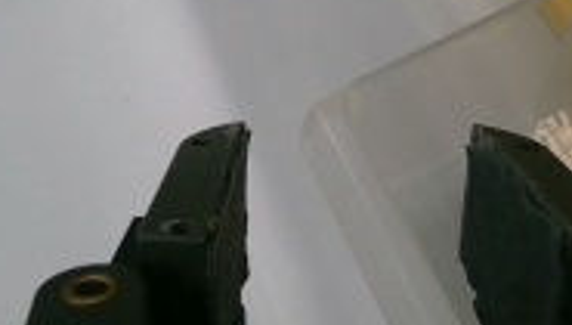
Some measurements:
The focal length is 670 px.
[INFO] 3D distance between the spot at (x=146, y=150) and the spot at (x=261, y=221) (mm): 56
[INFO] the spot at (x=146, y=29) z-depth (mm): 288
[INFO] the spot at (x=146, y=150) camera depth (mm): 267
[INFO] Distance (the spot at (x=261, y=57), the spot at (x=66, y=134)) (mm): 86
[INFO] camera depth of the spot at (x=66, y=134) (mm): 275
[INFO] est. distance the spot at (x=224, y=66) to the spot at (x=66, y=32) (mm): 75
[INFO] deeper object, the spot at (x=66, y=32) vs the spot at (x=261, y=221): spot at (x=66, y=32)
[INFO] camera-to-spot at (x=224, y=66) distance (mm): 276
